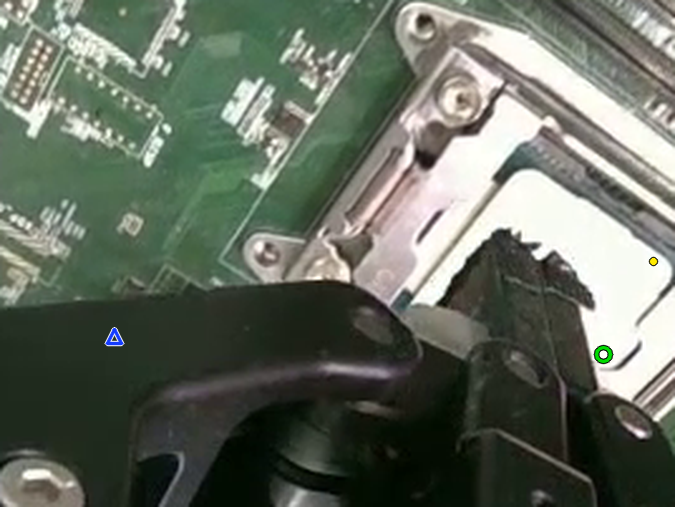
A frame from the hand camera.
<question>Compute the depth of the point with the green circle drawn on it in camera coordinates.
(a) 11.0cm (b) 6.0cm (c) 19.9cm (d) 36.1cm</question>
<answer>c</answer>
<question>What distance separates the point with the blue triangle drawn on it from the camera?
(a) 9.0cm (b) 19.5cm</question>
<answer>a</answer>
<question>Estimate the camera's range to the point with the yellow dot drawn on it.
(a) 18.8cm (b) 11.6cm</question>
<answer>a</answer>
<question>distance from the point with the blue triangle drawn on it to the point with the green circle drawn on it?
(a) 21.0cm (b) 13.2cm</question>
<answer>b</answer>
